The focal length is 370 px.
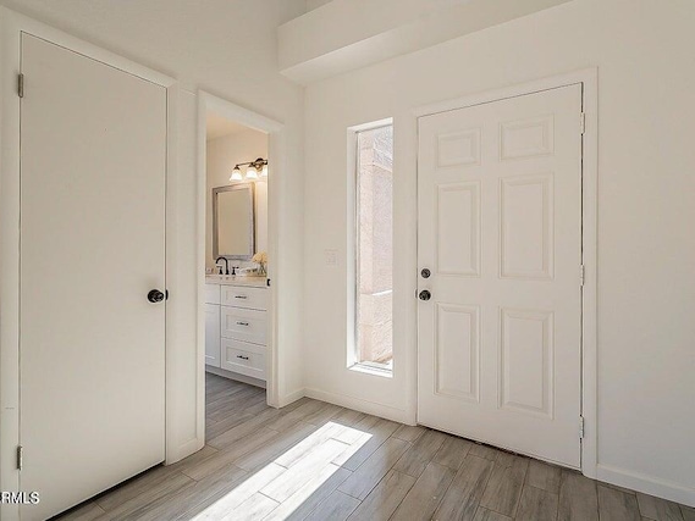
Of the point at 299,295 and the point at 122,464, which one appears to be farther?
the point at 299,295

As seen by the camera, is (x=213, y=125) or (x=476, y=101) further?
(x=213, y=125)

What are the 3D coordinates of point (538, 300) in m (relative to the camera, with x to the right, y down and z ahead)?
(1.06, 0.23, 2.08)

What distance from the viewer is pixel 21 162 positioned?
1.48 m

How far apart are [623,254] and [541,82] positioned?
1.01 meters

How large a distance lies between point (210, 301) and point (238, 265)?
2.65 ft

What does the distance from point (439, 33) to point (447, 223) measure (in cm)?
115

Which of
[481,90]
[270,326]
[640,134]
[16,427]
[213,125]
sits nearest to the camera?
[16,427]

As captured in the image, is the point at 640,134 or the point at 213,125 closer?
the point at 640,134

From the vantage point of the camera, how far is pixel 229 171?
429cm

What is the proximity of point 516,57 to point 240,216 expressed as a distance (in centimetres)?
303

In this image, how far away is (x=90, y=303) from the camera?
1.70 meters

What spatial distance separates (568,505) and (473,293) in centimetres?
111

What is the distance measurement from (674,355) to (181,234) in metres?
2.56

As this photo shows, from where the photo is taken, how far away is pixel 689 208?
1710 millimetres

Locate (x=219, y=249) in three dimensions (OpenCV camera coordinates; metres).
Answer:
(-1.51, -0.13, 4.32)

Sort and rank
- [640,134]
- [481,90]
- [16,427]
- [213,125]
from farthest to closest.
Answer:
[213,125], [481,90], [640,134], [16,427]

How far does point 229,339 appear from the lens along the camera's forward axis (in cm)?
330

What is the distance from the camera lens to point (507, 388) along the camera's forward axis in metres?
2.17

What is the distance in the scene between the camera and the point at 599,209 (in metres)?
1.90

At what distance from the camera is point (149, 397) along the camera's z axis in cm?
195

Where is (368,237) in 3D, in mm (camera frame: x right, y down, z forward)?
(163, -185, 2938)

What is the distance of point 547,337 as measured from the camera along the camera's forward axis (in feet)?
6.73
